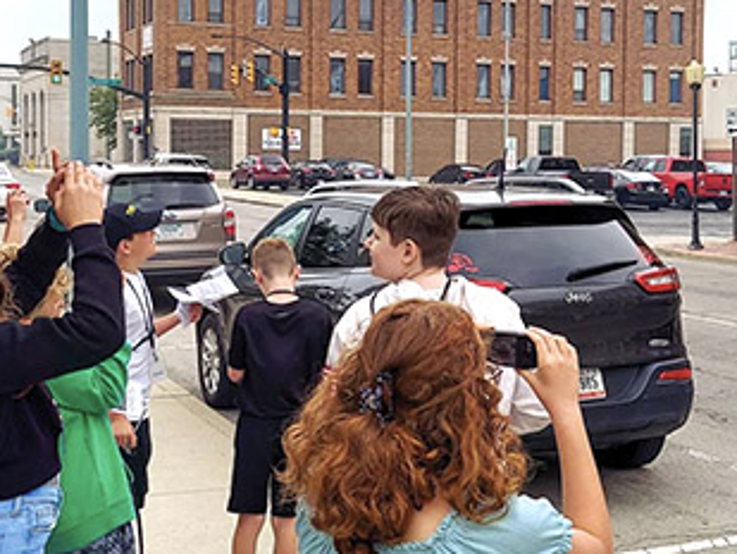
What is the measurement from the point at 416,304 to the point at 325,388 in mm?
229

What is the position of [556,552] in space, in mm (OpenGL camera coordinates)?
(327, -478, -2405)

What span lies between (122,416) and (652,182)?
42793 millimetres

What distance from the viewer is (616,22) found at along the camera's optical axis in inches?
3063

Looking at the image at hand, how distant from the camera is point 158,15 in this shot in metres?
68.1

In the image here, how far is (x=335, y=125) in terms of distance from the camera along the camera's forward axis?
71830 millimetres

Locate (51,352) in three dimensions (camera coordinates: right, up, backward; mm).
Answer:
(-698, -165, -3058)

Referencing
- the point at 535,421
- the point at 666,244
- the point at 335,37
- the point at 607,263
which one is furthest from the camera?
the point at 335,37

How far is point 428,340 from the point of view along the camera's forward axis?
7.55 ft

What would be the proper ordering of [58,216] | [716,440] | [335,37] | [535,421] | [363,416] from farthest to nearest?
[335,37], [716,440], [535,421], [58,216], [363,416]

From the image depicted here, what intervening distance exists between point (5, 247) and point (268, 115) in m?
67.2

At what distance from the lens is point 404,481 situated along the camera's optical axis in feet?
7.60

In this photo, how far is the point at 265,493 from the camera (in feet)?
18.5

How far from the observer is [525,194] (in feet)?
26.7

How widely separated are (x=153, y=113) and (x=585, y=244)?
62.3m

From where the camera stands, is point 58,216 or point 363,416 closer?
point 363,416

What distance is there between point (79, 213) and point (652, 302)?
5.22m

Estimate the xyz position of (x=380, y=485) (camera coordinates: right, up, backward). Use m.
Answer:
(0.02, -0.35, -2.31)

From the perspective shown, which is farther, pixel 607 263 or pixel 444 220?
pixel 607 263

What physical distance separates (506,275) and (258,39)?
63080mm

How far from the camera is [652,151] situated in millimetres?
79293

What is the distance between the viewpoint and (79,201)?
3149mm

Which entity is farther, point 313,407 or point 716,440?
point 716,440
